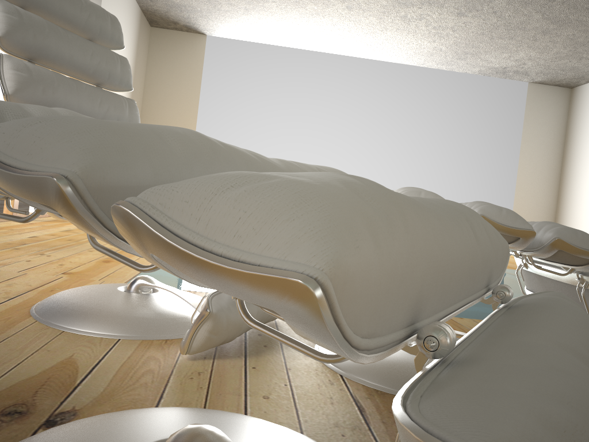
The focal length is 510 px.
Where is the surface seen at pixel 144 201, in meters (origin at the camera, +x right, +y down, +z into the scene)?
(-0.07, 0.00, 0.25)

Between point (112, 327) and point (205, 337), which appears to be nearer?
point (205, 337)

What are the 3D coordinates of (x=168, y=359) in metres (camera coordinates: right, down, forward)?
(-0.28, 0.34, 1.11)

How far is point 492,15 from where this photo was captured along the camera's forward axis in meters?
5.10

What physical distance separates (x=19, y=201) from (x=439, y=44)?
4826 millimetres

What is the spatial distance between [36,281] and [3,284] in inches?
4.5

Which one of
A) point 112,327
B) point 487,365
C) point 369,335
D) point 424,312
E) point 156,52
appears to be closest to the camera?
point 369,335

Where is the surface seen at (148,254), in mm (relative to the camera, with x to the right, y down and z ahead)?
(-75, 25, 260)

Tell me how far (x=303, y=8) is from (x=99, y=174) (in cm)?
562

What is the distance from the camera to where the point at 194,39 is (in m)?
6.81

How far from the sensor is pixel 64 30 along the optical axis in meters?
1.53

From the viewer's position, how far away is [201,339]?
1108 mm

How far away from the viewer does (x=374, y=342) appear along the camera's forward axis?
255 millimetres

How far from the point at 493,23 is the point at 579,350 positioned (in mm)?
5638

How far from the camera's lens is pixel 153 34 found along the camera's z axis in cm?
676

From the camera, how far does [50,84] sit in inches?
55.4

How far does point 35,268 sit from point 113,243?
190 cm

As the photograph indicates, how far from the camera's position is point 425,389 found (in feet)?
0.83

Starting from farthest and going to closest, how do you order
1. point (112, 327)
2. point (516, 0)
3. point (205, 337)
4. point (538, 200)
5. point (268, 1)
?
point (538, 200) > point (268, 1) > point (516, 0) > point (112, 327) > point (205, 337)

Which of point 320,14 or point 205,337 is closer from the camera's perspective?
point 205,337

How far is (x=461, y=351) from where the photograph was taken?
1.12 feet

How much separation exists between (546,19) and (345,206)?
5.69 m

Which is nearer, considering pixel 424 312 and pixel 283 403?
pixel 424 312
